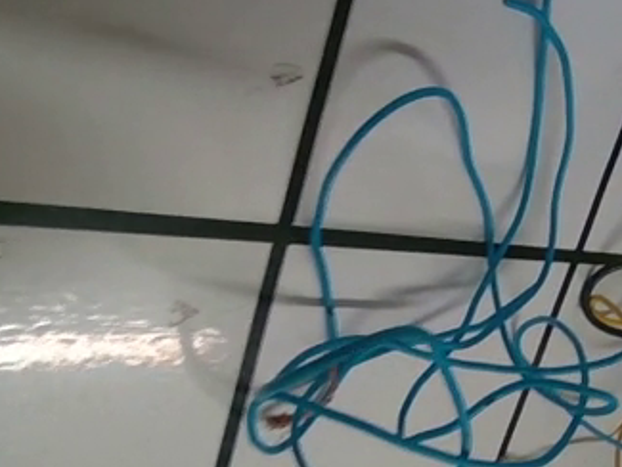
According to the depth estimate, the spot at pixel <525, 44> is 16.7 cm from the camera.
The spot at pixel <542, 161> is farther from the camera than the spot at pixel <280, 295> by 3.0 cm.
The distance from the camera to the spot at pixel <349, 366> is 17.1 cm.
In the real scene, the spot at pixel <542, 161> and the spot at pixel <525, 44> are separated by 3.2 cm, point to point.
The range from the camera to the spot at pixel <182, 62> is 12.7 cm.
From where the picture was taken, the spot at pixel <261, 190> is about 14.4 cm away.
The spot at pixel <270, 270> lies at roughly 15.2 cm from the camera.
